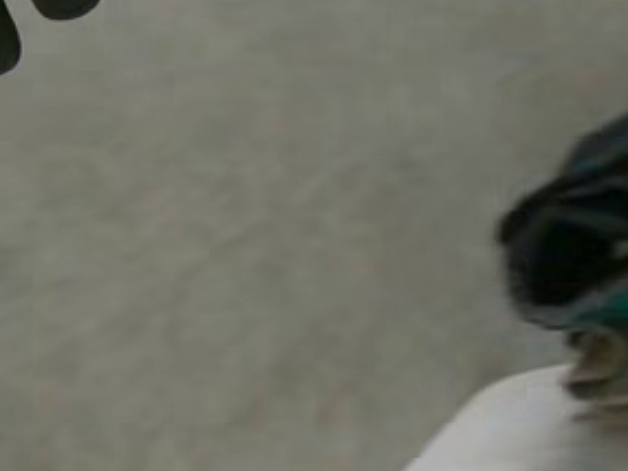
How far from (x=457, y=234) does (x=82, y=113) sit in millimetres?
487

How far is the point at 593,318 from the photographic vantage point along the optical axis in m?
0.648

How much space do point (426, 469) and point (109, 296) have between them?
367 mm

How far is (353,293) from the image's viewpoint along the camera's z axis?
936 millimetres

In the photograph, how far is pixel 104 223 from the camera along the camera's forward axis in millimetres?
774

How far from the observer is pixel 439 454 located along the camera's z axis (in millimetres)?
897

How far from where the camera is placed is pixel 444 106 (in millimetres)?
1117

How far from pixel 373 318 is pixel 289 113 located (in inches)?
9.52

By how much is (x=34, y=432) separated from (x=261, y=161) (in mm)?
363

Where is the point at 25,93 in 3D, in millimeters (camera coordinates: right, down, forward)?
(-253, -124, 760)

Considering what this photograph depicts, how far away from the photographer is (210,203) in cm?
85.1

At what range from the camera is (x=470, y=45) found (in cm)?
119.2

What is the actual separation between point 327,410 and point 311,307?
10.7 centimetres

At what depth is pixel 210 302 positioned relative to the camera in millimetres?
820

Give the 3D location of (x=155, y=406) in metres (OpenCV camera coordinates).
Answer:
(-0.139, 0.150, 0.756)

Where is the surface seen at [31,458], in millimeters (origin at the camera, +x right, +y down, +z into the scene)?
(-222, 177, 679)

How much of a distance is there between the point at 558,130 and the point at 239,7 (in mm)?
552

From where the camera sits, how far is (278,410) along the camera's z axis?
32.83 inches
